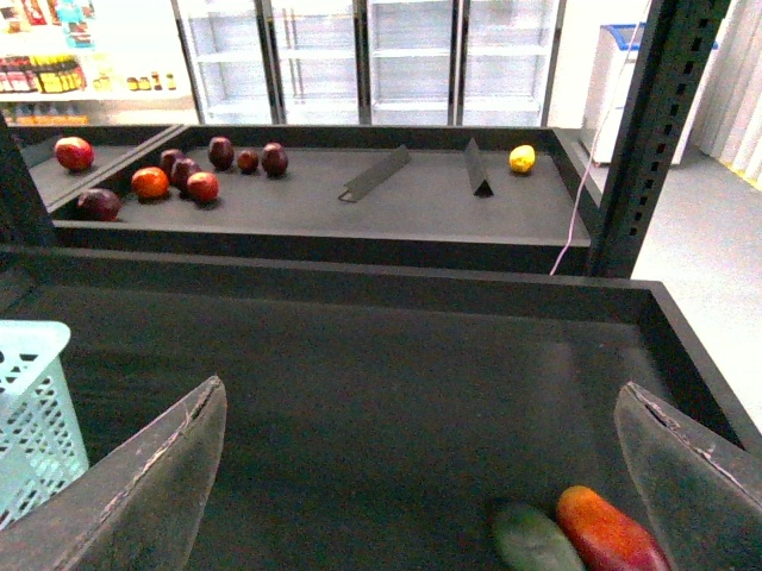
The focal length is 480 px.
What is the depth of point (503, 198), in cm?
116.0
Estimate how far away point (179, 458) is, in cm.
7.8
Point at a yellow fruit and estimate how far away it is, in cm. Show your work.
Pixel: (523, 158)
Edge pixels: (522, 145), (522, 175)
Size in the image = 175 - 145 = 30 px
Actual size ≈ 8.1 cm
Depth = focal length × actual size / size in the image = 480 × 8.1 / 30 = 129.6 cm
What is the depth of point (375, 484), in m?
0.529
